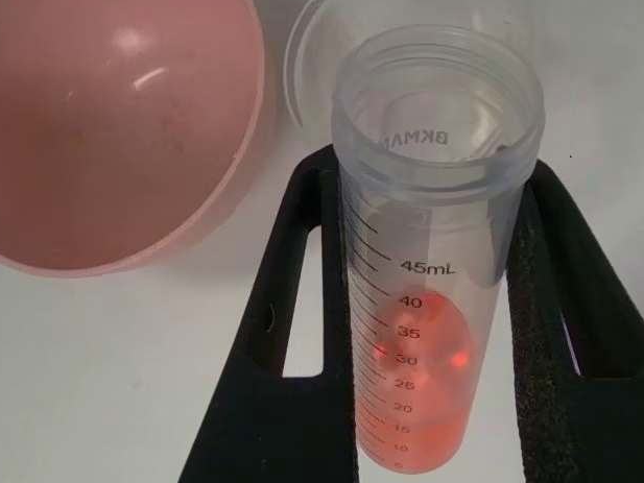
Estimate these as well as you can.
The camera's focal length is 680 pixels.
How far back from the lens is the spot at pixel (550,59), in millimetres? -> Roughly 299 millimetres from the viewpoint.
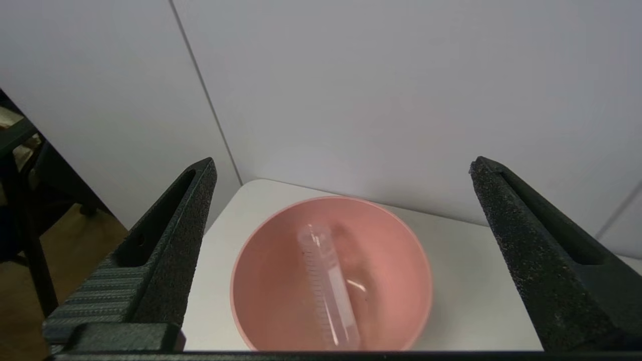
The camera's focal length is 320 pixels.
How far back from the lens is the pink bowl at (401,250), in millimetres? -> Roughly 272 millimetres from the viewpoint.
